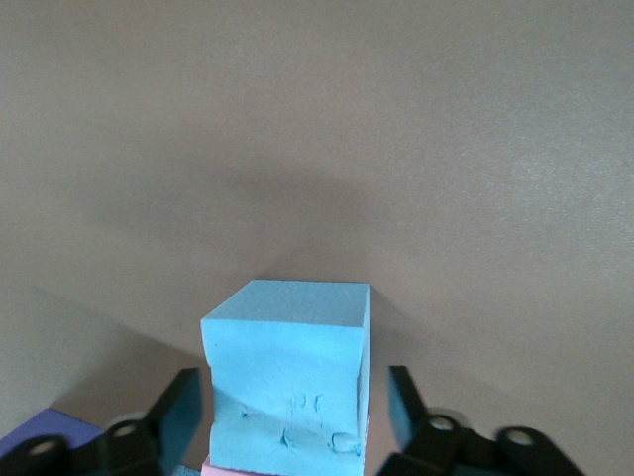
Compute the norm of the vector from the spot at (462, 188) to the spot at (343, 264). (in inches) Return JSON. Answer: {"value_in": 2.6}
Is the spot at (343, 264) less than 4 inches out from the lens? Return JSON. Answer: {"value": false}
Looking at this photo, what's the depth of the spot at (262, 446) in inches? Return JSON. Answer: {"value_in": 5.5}
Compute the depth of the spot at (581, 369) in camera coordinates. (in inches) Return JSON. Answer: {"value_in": 6.9}
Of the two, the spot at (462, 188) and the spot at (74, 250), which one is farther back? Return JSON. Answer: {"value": "spot at (74, 250)"}
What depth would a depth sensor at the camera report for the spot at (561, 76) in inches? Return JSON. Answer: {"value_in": 6.3}
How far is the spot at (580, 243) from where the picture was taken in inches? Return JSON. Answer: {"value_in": 6.6}
